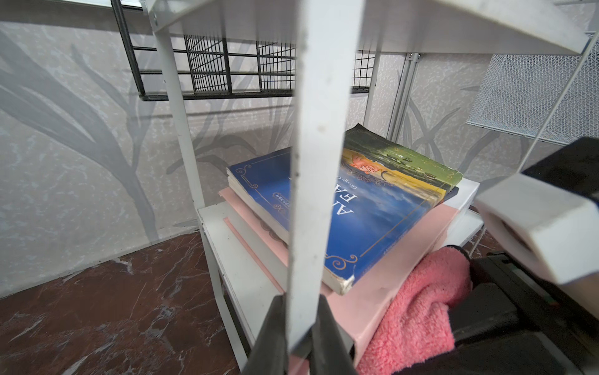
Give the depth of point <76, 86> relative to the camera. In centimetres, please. 31.2 centimetres
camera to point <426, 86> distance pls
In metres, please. 0.701 metres
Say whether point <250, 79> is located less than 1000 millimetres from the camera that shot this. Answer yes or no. yes
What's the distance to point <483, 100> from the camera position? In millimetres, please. 522 millimetres
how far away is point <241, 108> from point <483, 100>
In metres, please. 0.593 metres
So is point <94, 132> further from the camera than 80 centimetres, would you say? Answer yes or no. no
